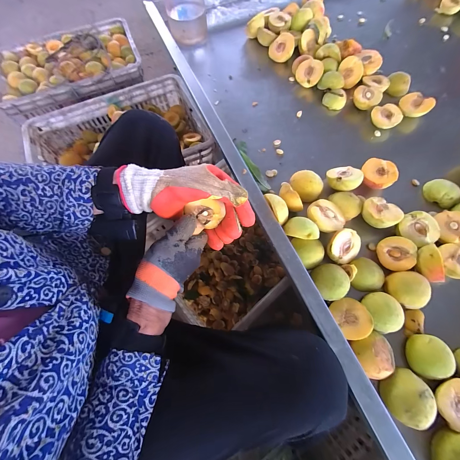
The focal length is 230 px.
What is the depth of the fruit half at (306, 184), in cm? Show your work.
Edge pixels: (297, 171), (317, 198)
Real size ≈ 6.5 cm
Size in the image = √((317 − 297)² + (198 − 171)²) = 34 px
Depth = focal length × real size ÷ size in the image = 230 × 6.5 ÷ 34 = 44.0 cm
